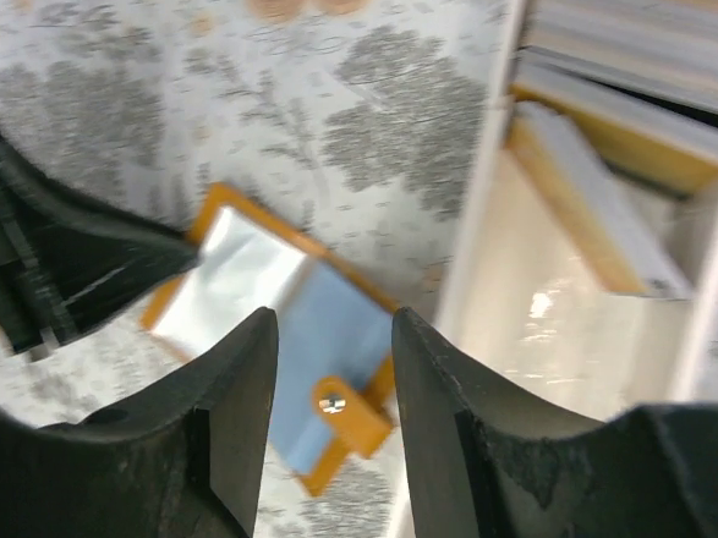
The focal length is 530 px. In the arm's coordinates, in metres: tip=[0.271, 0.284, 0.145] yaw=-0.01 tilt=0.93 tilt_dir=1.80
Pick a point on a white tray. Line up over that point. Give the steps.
White tray: pixel (621, 371)
Where the gripper would land: (416, 291)
Offset right in the picture: about 0.098 m
Offset up in the picture: about -0.036 m
Picture right, in the arm's axes = (cos(yaw), sin(yaw)) = (cos(-0.01), sin(-0.01)) = (1.000, -0.010)
Picture up, in the arm's axes = (-sin(yaw), cos(yaw)) = (0.010, 1.000)
Move = offset right * picture right + offset up * picture up = 0.098 * (1.000, -0.010) + (-0.036) * (0.010, 1.000) = (0.098, -0.037) m
Target = tip + move = (0.271, 0.284) + (0.098, -0.037) = (0.369, 0.247) m
Distance to move = sqrt(0.098^2 + (-0.037)^2) = 0.105 m
Lined up before the move (within 0.02 m)? 0.105 >= 0.02, so no
